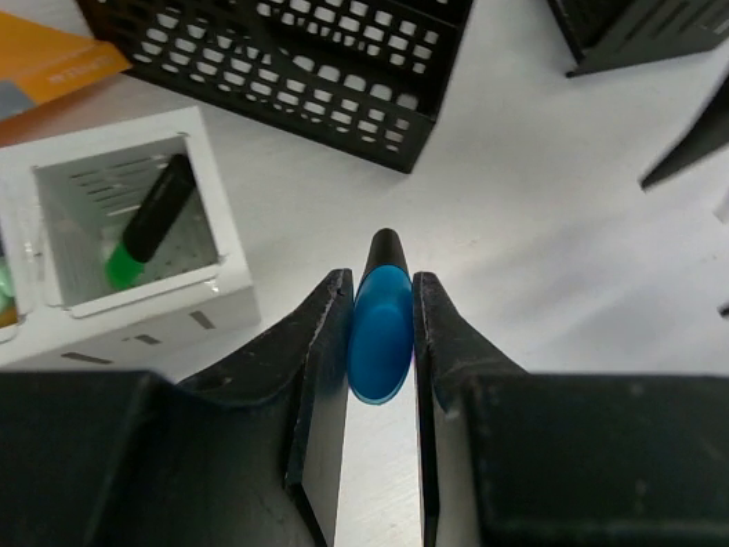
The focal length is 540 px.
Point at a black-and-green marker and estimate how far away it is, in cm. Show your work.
Pixel: (153, 218)
Opposite edges: (135, 212), (167, 232)
Apparent span = √((167 − 135)² + (232 − 212)²) = 38 px
Actual span ≈ 2.1 cm
Distance from the camera = focal length × actual span ÷ apparent span = 540 × 2.1 ÷ 38 = 29.8 cm
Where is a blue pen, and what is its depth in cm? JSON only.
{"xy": [383, 329], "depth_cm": 11.8}
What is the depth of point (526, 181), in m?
0.477
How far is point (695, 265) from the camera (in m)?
0.484
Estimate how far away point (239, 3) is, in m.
0.316
